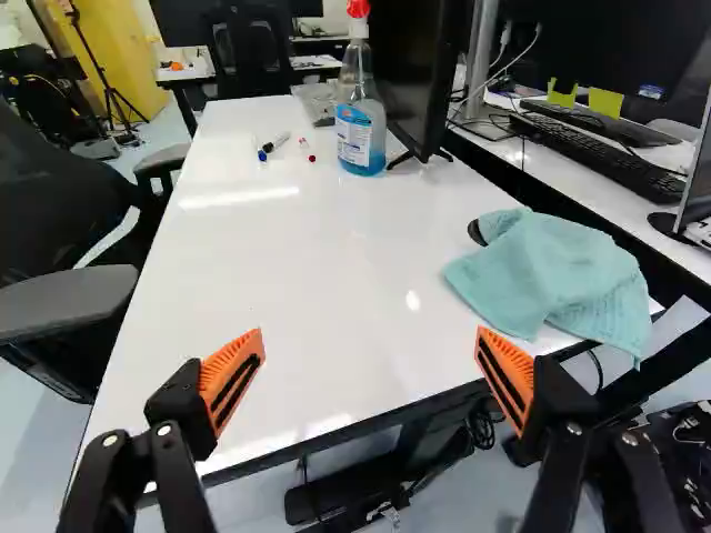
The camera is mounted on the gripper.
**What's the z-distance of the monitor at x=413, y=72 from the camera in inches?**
18.0 inches.

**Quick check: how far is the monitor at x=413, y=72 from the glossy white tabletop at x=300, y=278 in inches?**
16.2 inches.

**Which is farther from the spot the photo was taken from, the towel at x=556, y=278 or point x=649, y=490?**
The towel at x=556, y=278.

